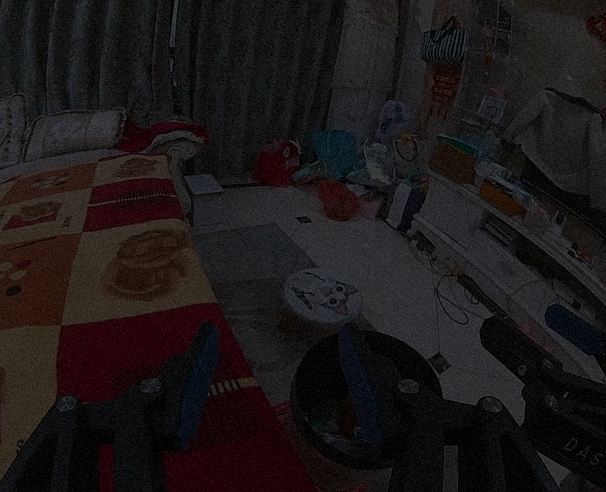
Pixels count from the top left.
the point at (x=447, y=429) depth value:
0.2 ft
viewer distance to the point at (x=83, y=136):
3.8 ft
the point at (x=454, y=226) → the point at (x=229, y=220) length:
4.2 ft
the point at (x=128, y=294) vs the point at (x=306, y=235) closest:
the point at (x=128, y=294)
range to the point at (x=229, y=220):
5.3 ft
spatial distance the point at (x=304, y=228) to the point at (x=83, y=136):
4.4 ft
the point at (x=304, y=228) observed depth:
5.6 ft
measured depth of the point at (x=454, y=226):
5.0 ft
